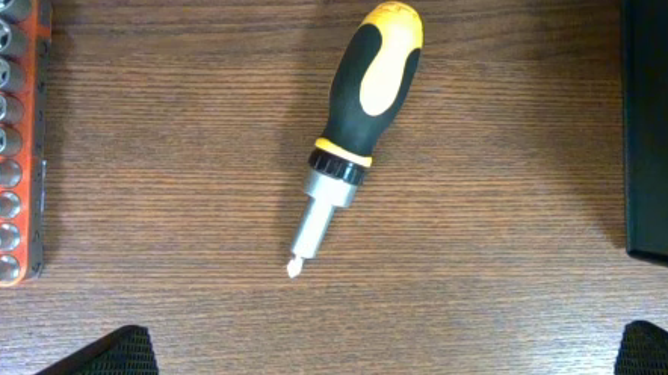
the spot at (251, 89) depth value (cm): 21.8
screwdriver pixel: (360, 130)
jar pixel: Not in the image.
